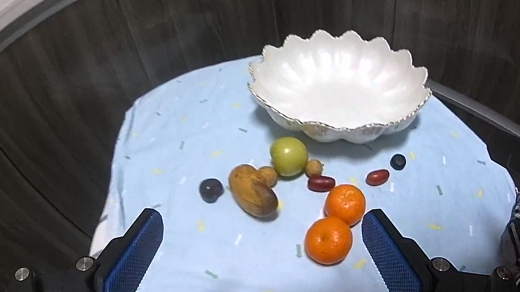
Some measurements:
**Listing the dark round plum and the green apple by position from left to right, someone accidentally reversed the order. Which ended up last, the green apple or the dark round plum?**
the dark round plum

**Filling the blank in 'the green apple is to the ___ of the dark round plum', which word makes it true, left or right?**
right

